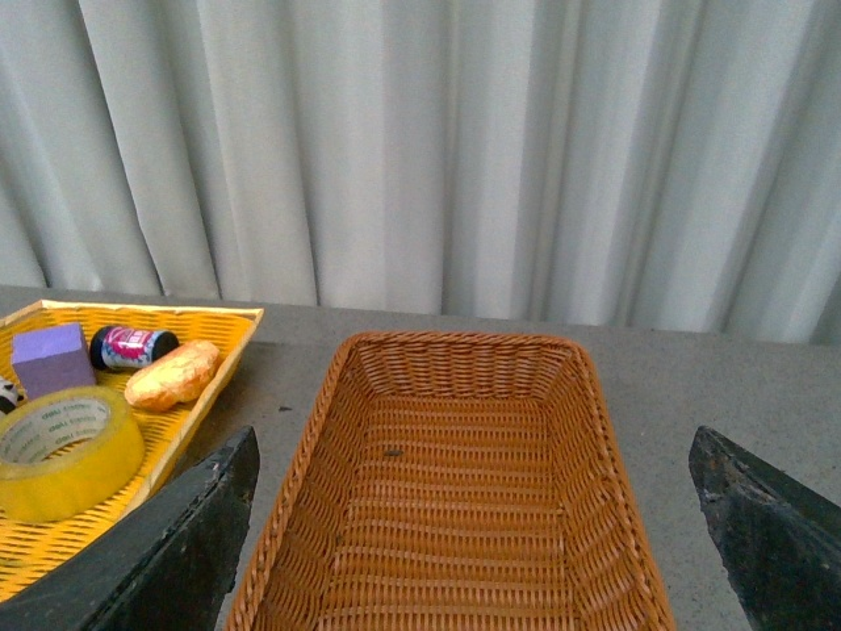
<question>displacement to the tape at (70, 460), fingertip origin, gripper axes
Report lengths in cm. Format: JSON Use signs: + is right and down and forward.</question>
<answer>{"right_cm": -28.4, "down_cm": 22.8, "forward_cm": 22.0}</answer>
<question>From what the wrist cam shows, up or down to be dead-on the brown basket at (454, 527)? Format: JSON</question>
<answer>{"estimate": "down"}</answer>
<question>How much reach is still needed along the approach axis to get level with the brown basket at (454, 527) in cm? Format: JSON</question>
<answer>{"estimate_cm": 19.0}</answer>
